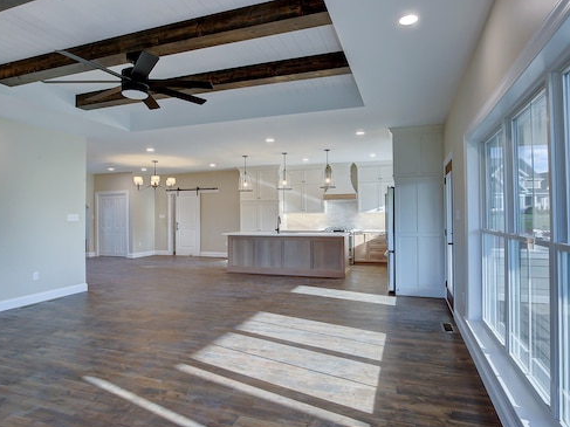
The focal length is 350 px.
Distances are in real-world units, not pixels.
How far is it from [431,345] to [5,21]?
189 inches

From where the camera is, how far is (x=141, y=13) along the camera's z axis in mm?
2888

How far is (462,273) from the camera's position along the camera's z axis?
11.9 ft

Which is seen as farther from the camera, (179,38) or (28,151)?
(28,151)

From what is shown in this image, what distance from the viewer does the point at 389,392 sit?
8.00 feet

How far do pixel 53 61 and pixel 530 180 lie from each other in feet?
14.2

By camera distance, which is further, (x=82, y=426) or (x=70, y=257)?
(x=70, y=257)

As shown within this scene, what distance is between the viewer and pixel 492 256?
3.08m

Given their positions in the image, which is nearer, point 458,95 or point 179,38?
point 179,38

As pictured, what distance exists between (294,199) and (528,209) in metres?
7.61

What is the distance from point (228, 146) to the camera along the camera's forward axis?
7020 millimetres

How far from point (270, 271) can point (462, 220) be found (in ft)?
15.3

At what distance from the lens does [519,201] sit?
7.57ft

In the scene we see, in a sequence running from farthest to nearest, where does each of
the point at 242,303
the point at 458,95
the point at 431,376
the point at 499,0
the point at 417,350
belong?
the point at 242,303
the point at 458,95
the point at 417,350
the point at 431,376
the point at 499,0

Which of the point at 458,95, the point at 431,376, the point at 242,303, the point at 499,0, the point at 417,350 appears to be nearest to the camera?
the point at 499,0

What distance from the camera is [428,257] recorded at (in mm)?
5287

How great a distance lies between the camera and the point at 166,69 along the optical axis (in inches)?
157

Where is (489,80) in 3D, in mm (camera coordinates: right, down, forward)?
(1422, -925, 2388)

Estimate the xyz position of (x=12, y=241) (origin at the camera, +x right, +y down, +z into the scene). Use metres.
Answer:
(-3.83, 0.40, 4.92)

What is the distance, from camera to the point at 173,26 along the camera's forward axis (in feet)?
9.92

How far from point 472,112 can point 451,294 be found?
256cm

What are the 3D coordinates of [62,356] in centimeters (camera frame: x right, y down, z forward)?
(-202, 130, 317)

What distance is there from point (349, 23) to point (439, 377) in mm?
2719
